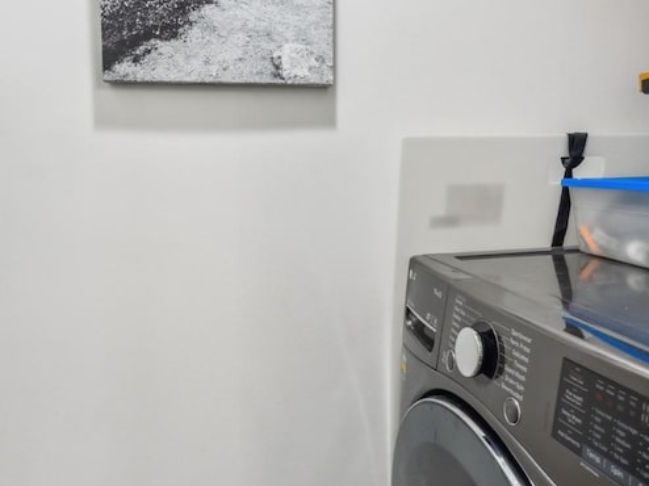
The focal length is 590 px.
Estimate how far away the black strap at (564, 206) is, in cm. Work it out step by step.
Endpoints: (579, 132), (551, 248)
True size ≈ 24.9 cm
Size in the image = sqrt((579 - 551)^2 + (248 - 132)^2) = 119 px
Depth = focal length * true size / size in the image = 590 * 24.9 / 119 = 123.5 cm
